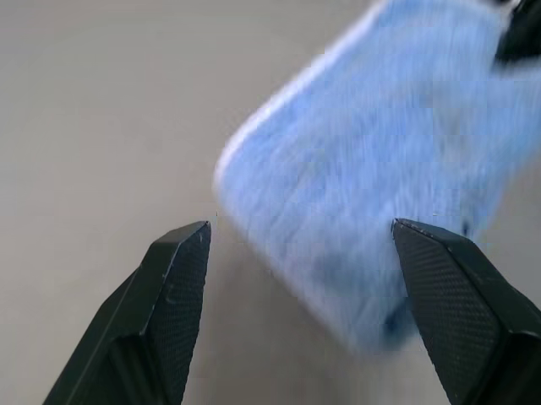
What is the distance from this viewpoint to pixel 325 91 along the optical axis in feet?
0.44

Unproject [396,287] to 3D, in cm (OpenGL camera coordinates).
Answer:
(3.9, -2.6, -10.4)

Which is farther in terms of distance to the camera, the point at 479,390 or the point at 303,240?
the point at 303,240

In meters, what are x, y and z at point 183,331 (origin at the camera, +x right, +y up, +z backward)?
(-0.020, -0.029, -0.076)

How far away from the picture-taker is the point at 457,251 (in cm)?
7.4

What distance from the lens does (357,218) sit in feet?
0.35

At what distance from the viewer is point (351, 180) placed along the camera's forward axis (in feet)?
0.37

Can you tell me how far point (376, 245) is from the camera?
4.17 inches

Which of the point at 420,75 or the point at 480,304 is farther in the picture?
the point at 420,75

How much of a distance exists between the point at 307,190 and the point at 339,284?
0.03 meters

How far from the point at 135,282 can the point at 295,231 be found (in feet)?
0.18

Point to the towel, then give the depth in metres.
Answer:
(373, 178), 0.112 metres

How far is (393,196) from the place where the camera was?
0.11m

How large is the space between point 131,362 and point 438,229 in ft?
0.26

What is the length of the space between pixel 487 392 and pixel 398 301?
0.133ft

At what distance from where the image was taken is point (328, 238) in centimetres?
10.9

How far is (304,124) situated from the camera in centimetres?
12.7
